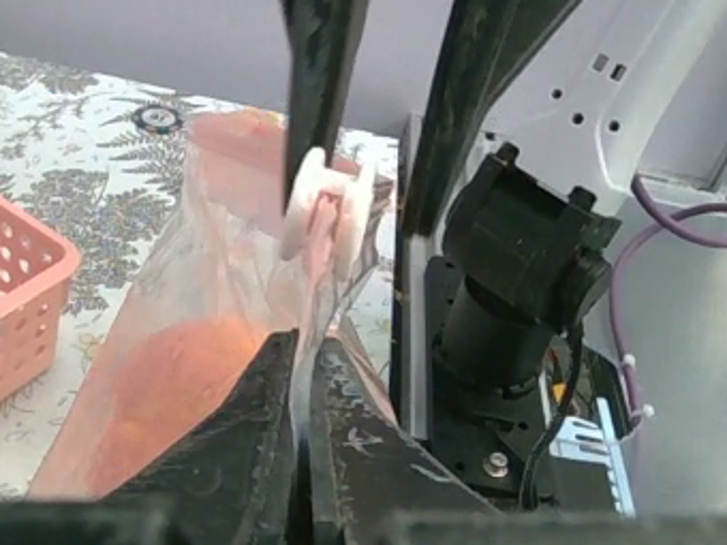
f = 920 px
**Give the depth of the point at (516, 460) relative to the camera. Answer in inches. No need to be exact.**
21 in

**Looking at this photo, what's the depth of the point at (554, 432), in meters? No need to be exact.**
0.54 m

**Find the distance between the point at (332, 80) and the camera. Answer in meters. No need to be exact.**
0.13 m

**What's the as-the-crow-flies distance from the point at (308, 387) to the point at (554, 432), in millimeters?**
449 mm

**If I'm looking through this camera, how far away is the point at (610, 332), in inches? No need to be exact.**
26 in

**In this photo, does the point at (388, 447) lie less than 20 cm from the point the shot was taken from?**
Yes

